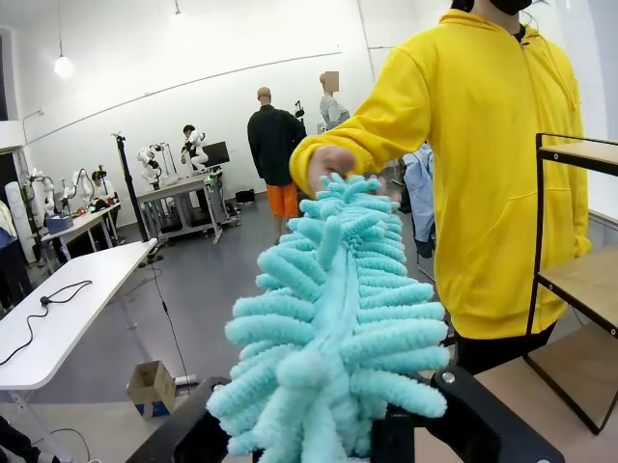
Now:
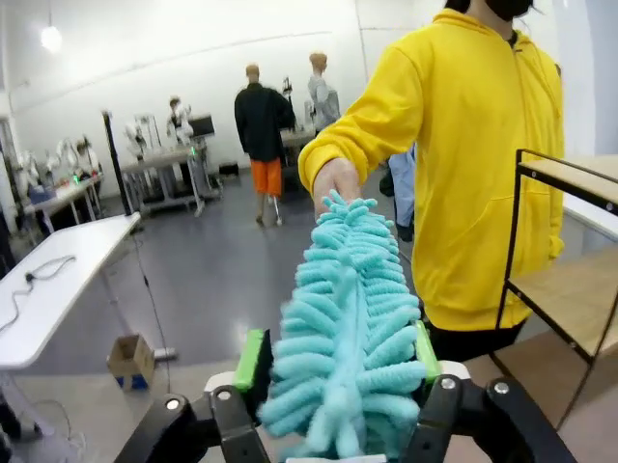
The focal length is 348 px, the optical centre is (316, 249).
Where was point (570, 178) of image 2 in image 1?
[596, 155]
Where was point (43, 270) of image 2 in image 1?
[60, 295]
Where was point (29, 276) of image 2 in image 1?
[45, 300]
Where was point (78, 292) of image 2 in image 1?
[94, 315]
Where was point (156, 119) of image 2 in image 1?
[171, 147]
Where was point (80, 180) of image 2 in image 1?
[97, 210]
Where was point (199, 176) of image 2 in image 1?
[216, 202]
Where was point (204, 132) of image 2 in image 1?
[219, 161]
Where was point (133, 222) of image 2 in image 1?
[150, 246]
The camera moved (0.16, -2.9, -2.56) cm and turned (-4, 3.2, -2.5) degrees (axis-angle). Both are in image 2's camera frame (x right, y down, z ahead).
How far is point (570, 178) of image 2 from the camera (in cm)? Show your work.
In image 1: (596, 155)
Lens distortion: too large to triangulate
Estimated depth ≈ 31.7 cm
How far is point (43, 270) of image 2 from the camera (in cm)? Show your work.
In image 1: (60, 295)
Lens distortion: too large to triangulate
Estimated depth ≈ 119.9 cm
